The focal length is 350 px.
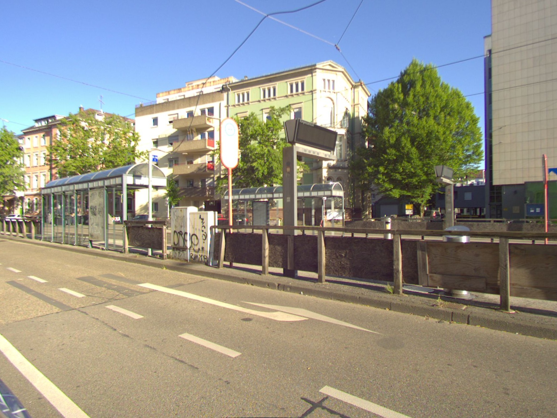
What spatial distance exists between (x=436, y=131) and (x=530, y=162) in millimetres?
11780

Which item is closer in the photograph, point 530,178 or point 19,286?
point 19,286

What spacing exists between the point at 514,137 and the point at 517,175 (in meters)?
3.47

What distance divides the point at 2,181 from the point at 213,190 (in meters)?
36.0

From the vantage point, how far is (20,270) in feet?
29.6

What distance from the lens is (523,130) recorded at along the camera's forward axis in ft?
108

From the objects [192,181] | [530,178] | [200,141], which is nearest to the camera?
[530,178]

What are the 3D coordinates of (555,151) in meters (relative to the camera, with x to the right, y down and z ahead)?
(24.46, -4.91, 31.58)

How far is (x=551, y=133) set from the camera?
1251 inches

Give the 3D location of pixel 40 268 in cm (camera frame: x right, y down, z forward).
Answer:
(-642, 156, 914)

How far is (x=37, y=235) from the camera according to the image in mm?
17209

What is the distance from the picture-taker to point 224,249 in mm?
8253

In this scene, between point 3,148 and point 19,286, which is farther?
point 3,148

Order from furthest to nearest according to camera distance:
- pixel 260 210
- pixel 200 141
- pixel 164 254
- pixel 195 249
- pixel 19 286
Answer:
pixel 200 141, pixel 260 210, pixel 164 254, pixel 195 249, pixel 19 286

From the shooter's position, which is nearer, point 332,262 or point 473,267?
point 473,267

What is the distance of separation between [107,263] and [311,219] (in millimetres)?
27061

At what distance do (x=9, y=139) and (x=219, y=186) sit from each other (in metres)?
46.5

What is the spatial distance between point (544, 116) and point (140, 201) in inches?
1790

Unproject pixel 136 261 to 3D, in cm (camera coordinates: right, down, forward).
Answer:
(-402, 145, 968)

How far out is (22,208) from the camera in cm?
6071

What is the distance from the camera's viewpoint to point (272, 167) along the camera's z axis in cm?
3347

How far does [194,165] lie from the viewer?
40590 mm

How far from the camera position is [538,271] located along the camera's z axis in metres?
4.50
